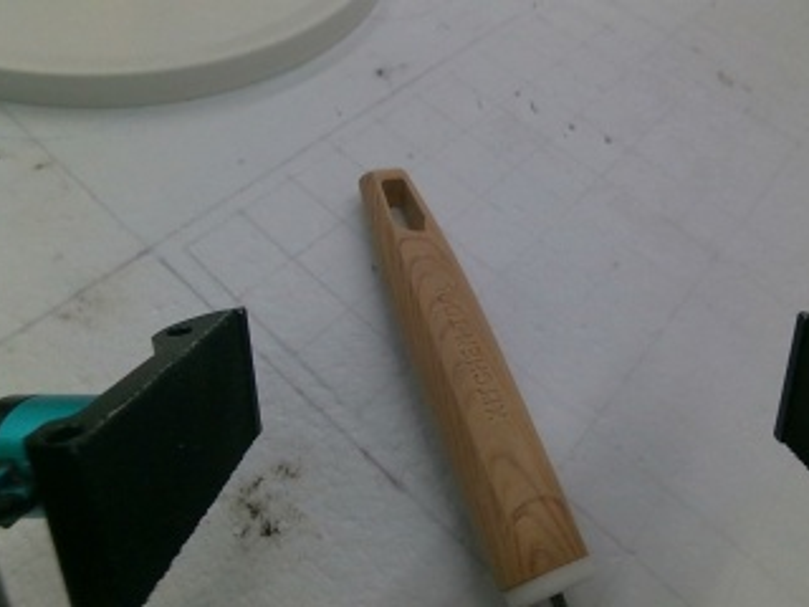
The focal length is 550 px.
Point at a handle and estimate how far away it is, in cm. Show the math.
Location: (471, 380)
Edge pixels: (426, 400), (508, 365)
Apparent size = sqrt((508 - 426)**2 + (400 - 365)**2) = 89 px
True size ~ 2.2 cm
Distance = focal length * true size / apparent size = 550 * 2.2 / 89 = 13.6 cm
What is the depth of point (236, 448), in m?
0.087
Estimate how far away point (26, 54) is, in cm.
17.1
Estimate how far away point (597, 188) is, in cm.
19.3
